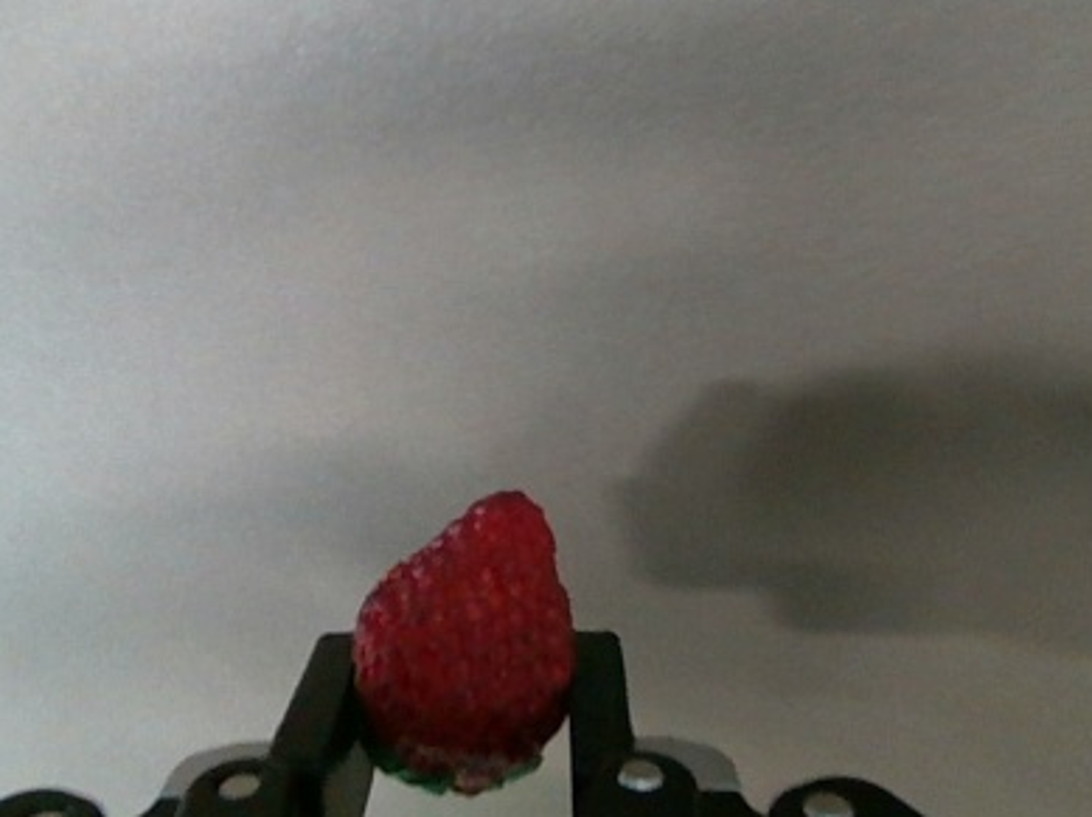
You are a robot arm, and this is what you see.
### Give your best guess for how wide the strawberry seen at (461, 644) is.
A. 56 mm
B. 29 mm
B

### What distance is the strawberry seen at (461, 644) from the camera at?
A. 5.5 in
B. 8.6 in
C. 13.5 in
A

